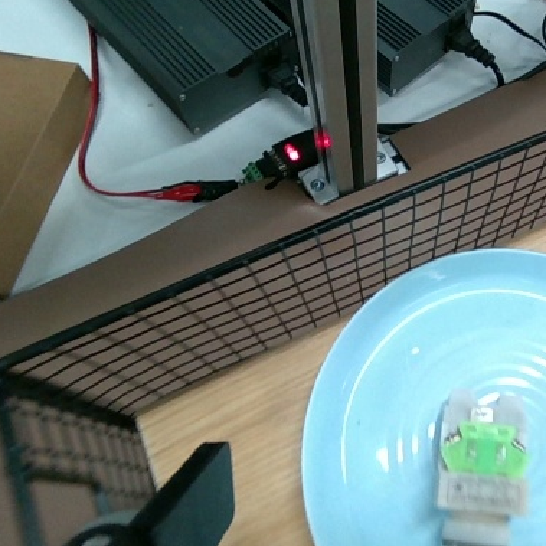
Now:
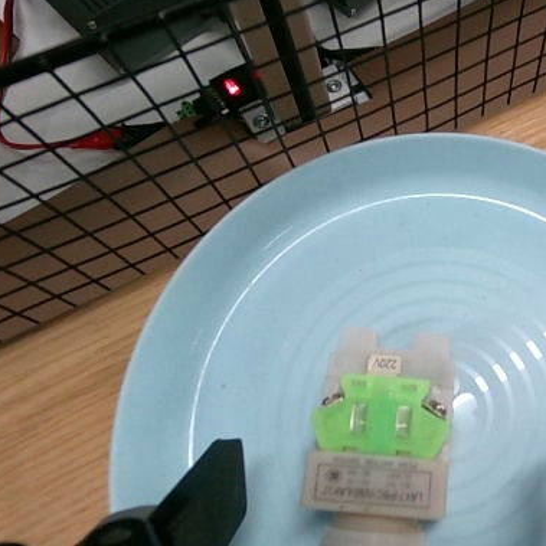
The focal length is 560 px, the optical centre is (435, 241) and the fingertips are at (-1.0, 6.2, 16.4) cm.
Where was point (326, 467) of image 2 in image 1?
[453, 482]
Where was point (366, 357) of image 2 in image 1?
[469, 409]
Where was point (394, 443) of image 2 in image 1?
[495, 467]
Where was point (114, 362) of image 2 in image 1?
[276, 402]
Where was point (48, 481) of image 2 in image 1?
[240, 485]
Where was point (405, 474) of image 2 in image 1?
[503, 487]
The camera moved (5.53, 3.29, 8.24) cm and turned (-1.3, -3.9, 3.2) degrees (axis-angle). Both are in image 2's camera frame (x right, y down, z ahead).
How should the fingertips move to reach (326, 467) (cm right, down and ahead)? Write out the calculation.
Match in image 1: (453, 482)
Lens distortion: small
Without the rotation = (453, 482) rotated by (1.3, 3.9, -3.2) degrees = (504, 466)
Parallax in x = 504 - 326 = 178 px
Pixels from centre = 504 - 435 = 69 px
Depth = (focal length * move right - pixels from centre * move ahead) / parallax = (560 * 5.53 - 69 * 8.24) / 178 = (3096.8 - 568.56) / 178 = 2528.24 / 178 = 14.2 cm
Right of the camera = (x - centre x) * depth / focal length = (326 - 435) * 14.2 / 560 = -2.8 cm
Down from the camera = (y - centre y) * depth / focal length = (467 - 241) * 14.2 / 560 = 5.7 cm
Offset = (right, down, depth) - fingertips = (-2.8, 5.7, 14.2) - (-1.0, 6.2, 16.4) = (-1.8, -0.5, -2.2) cm
Between the fingers? yes
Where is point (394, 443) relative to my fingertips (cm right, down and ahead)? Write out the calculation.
Match in image 1: (495, 467)
Lens distortion: small
Without the rotation = (495, 467) rotated by (1.3, 3.9, -3.2) degrees = (545, 450)
Parallax in x = 545 - 394 = 151 px
Pixels from centre = 545 - 435 = 110 px
Depth = (focal length * move right - pixels from centre * move ahead) / parallax = (560 * 5.53 - 110 * 8.24) / 151 = (3096.8 - 906.4) / 151 = 2190.4 / 151 = 14.5 cm
Right of the camera = (x - centre x) * depth / focal length = (394 - 435) * 14.5 / 560 = -1.1 cm
Down from the camera = (y - centre y) * depth / focal length = (443 - 241) * 14.5 / 560 = 5.2 cm
Offset = (right, down, depth) - fingertips = (-1.1, 5.2, 14.5) - (-1.0, 6.2, 16.4) = (-0.1, -1.0, -1.9) cm
Between the fingers? maybe
